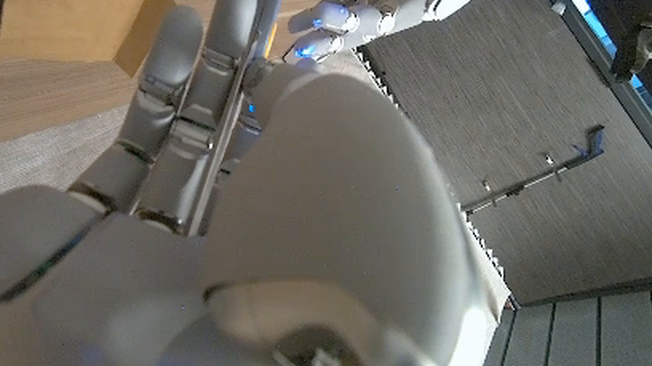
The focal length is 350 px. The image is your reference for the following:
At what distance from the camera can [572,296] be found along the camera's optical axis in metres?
2.262

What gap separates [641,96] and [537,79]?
0.389 meters

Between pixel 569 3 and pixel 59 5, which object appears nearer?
pixel 59 5

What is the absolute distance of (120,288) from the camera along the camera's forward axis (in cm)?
5.7

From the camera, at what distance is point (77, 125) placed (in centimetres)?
49.2

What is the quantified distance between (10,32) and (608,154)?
2.342 metres

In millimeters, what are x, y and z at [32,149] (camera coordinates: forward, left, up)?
(441, 415, 42)

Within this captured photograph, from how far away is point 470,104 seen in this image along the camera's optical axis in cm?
216.0

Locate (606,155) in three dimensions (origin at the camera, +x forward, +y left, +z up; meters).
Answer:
(1.969, -1.327, 0.135)

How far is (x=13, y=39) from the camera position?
0.266 m

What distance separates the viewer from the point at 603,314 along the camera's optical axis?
2114 mm

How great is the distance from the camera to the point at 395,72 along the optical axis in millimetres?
2285

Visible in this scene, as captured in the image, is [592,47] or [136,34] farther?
[592,47]

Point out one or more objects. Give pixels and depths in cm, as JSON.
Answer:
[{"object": "paper bag", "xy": [79, 8], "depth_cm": 28.1}]

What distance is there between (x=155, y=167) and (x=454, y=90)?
2.267 meters

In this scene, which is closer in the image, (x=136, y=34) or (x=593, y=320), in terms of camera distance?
(x=136, y=34)

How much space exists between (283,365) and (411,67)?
233.6 cm

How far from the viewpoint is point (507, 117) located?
6.882ft
